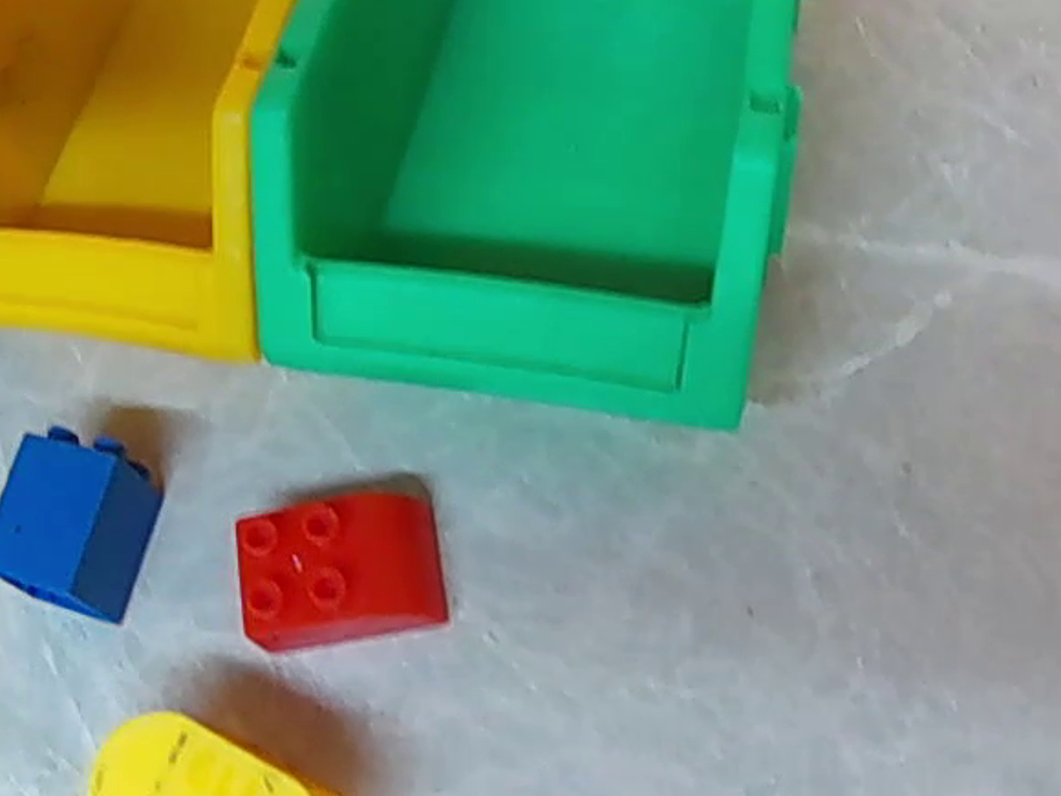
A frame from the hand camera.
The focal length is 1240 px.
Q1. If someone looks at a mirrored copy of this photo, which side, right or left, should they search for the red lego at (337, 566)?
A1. Right.

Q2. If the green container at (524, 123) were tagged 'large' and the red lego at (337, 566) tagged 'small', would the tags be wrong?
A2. No.

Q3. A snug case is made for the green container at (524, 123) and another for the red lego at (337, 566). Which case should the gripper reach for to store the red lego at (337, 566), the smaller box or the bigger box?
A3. The smaller box.

